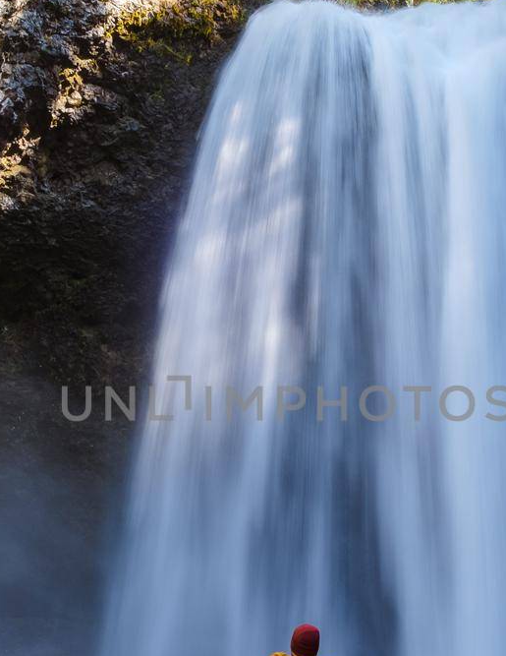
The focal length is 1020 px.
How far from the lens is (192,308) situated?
49.6 feet

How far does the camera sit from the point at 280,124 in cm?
1558

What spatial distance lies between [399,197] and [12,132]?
18.2 feet

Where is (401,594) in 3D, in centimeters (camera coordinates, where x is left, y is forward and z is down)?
(-203, 1374, 365)

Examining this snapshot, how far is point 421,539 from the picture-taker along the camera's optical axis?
13768 mm

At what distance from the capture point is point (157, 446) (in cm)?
1503

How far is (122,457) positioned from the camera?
15390 millimetres

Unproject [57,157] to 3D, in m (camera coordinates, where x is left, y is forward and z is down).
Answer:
(2.68, 14.39, -2.31)

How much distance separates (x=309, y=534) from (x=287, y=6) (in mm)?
8366

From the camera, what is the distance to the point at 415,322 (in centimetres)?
1472

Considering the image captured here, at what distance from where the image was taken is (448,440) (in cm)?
1415

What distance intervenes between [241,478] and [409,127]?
587 cm

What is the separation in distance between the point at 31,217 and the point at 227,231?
2785 mm

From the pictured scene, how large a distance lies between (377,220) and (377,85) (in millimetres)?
2324

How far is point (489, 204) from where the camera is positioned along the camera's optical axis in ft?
48.8

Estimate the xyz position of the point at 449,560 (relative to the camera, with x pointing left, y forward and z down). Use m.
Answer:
(-2.65, 13.53, 3.13)

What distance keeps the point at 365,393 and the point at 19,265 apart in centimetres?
523

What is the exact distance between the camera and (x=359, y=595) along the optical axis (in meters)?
14.2
